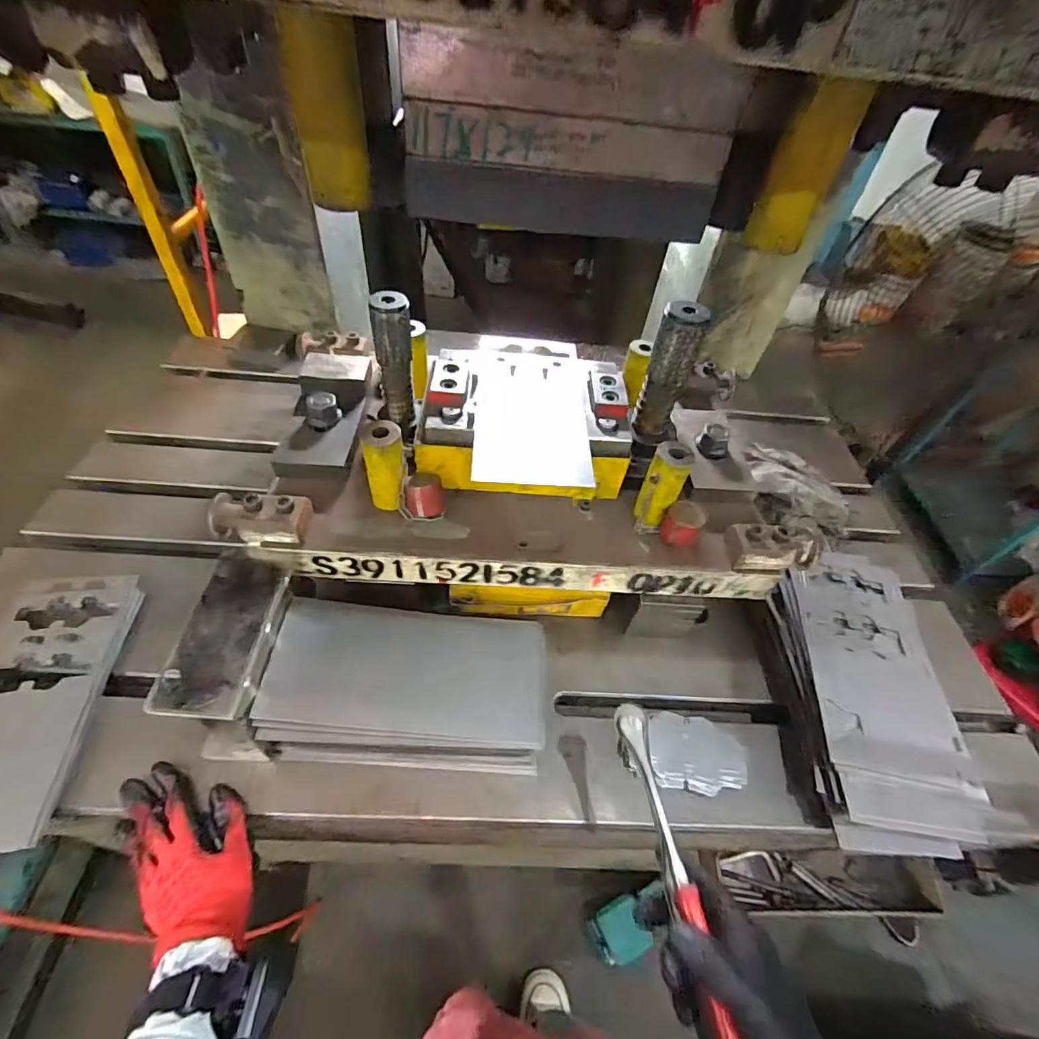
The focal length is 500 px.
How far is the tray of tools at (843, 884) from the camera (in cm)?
69.1
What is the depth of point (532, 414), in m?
0.55
